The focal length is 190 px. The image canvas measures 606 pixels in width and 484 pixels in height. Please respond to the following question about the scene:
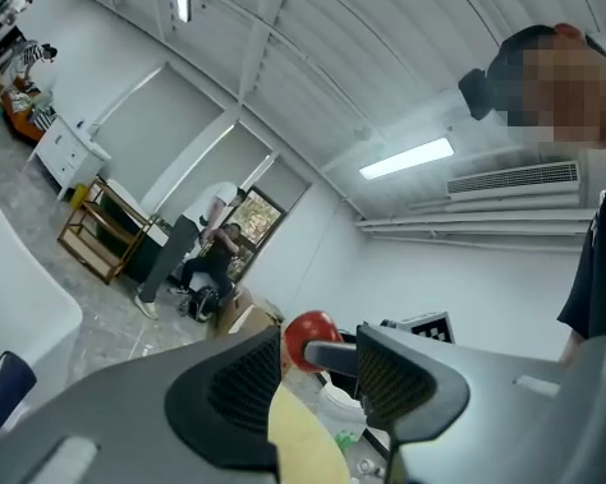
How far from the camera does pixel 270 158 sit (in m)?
2.98

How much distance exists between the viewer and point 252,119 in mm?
2794

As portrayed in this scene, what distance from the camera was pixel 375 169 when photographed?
6.530 feet

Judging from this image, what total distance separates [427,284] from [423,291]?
0.12 meters

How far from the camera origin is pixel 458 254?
6.562 feet

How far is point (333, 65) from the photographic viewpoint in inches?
56.87

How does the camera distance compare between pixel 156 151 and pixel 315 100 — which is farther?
pixel 156 151

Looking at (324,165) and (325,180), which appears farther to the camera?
(325,180)

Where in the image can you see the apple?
[313, 330]

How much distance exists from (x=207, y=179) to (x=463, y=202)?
3383 mm

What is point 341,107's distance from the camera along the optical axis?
1869 mm

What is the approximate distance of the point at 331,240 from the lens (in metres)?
3.34

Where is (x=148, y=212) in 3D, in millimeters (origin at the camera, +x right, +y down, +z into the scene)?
(-2170, -394, 2327)

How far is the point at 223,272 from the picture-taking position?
2.55m

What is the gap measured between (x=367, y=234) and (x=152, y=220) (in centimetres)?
341.1

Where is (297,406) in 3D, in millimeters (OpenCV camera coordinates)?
(-30, 564, 545)

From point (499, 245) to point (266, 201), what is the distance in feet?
10.80

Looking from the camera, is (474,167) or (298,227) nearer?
(474,167)
